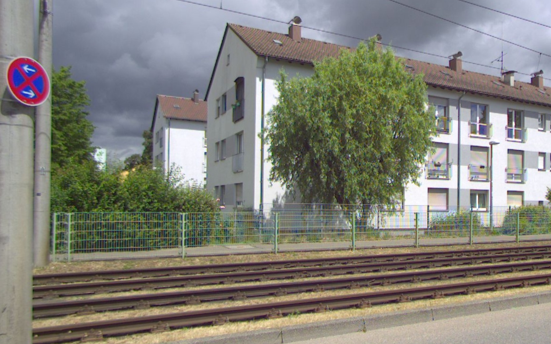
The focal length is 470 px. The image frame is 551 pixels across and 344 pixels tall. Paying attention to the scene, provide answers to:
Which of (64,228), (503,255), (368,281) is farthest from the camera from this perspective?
(503,255)

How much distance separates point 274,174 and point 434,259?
9.75 metres

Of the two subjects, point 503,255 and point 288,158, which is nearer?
point 503,255

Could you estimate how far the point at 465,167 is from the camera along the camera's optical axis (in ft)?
94.6

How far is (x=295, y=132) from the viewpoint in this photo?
62.4 ft

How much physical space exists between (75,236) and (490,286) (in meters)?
10.7

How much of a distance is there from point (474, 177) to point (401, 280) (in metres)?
22.7

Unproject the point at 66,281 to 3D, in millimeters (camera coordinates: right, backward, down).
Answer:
(-3492, -8396, 1812)

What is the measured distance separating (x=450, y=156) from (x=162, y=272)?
22.5 meters

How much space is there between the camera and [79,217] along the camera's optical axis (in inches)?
521

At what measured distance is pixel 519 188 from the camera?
30.8m

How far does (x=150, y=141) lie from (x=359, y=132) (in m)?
58.1

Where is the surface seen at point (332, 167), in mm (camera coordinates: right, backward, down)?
(2436, -19517, -180)

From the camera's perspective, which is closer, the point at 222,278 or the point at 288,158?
the point at 222,278

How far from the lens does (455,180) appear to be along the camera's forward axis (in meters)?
28.5

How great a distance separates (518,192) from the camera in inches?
1210

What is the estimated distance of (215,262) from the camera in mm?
10956

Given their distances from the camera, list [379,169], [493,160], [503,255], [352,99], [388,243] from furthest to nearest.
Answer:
1. [493,160]
2. [379,169]
3. [352,99]
4. [388,243]
5. [503,255]

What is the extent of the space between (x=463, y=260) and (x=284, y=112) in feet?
32.0

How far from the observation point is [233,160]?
2659 cm

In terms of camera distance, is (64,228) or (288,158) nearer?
(64,228)

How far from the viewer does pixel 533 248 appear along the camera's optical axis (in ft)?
43.1

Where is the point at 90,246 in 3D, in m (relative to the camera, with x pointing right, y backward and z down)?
(-5.03, -13.55, 1.99)
